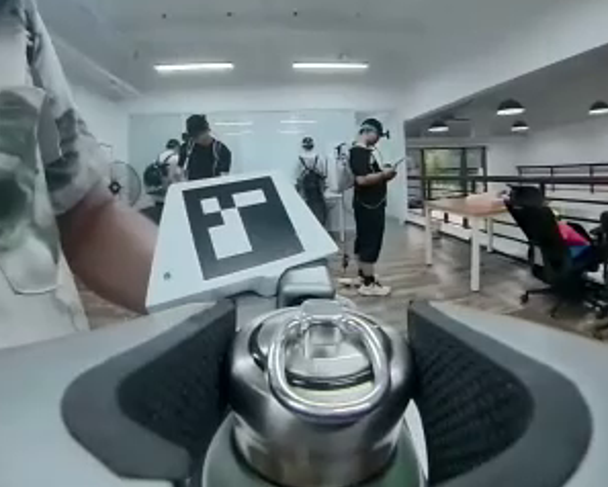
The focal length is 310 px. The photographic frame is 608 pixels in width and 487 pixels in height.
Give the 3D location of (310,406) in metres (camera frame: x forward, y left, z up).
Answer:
(0.081, -0.001, -0.043)

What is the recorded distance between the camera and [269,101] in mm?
4782

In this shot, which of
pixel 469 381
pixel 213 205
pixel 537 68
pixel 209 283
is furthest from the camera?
pixel 537 68

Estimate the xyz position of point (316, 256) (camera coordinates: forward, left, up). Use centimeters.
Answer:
(15.8, -0.6, -0.7)

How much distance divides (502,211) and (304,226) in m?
2.799

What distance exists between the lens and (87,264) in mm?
316

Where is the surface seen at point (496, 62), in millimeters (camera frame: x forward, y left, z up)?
(2872, -2328, 2047)

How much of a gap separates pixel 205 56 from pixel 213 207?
17.005 feet

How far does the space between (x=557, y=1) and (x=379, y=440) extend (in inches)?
144.50

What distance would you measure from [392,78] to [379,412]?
573.9cm

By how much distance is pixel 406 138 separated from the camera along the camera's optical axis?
16.675 ft

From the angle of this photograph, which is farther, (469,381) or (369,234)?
(369,234)

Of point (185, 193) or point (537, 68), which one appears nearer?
point (185, 193)

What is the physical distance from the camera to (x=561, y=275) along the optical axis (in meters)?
1.839

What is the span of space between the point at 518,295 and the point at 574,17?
8.477 feet

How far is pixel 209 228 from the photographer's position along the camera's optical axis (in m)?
0.157

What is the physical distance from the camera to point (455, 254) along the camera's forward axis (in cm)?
359.4

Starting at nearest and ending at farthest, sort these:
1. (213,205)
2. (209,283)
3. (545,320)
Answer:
1. (209,283)
2. (213,205)
3. (545,320)

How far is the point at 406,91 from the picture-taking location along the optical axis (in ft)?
15.932

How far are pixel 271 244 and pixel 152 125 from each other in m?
5.662

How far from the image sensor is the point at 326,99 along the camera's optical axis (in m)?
4.825

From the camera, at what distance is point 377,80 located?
15.712 feet

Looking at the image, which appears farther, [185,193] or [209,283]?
[185,193]
